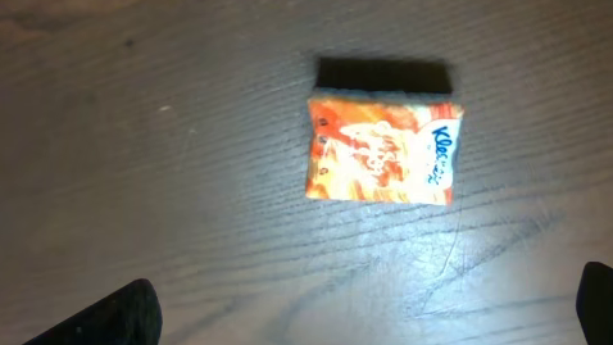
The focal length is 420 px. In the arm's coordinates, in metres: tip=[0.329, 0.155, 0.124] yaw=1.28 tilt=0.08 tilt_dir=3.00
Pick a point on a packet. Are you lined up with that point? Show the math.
Packet: pixel (385, 143)
Going straight down, the gripper lands at: (361, 150)
Offset right in the image: about 0.011 m
Offset up in the image: about 0.004 m
Image right, in the arm's axes = (cos(yaw), sin(yaw)) = (cos(1.28), sin(1.28)) = (0.287, 0.958)
Image up, in the arm's axes = (-sin(yaw), cos(yaw)) = (-0.958, 0.287)
Move = offset right * image right + offset up * image up = 0.011 * (0.287, 0.958) + 0.004 * (-0.958, 0.287) = (-0.001, 0.012) m
New position = tip + move = (0.329, 0.155) + (-0.001, 0.012) = (0.328, 0.167) m
Length of the move = sqrt((-0.001)^2 + 0.012^2) = 0.012 m
Lined up (within 0.02 m)? 0.012 < 0.02, so yes
